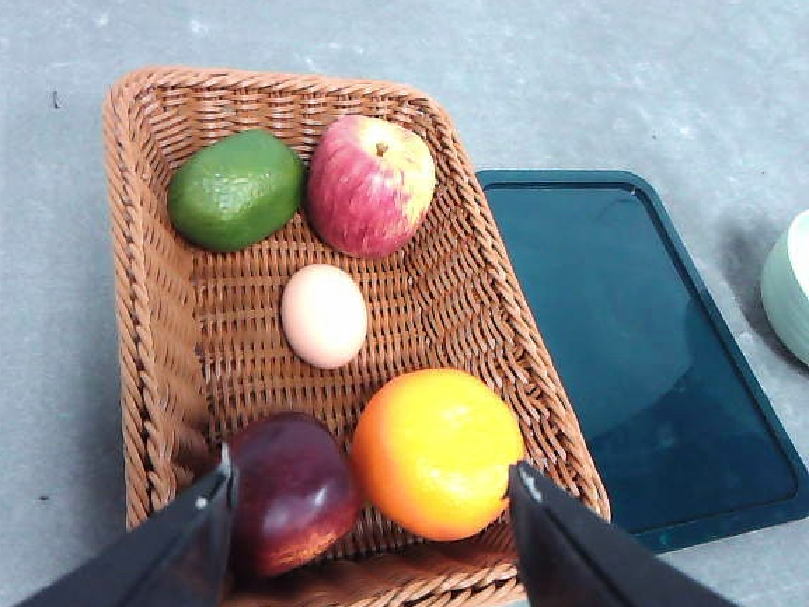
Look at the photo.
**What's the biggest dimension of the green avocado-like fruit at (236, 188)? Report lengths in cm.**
7.7 cm

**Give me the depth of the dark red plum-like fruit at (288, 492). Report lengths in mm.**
245 mm

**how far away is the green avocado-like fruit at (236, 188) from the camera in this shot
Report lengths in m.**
0.323 m

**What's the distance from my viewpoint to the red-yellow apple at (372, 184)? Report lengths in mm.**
330 mm

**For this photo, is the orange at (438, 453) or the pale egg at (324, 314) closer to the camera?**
the orange

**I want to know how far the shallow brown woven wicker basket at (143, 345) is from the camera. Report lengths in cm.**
26.4 cm

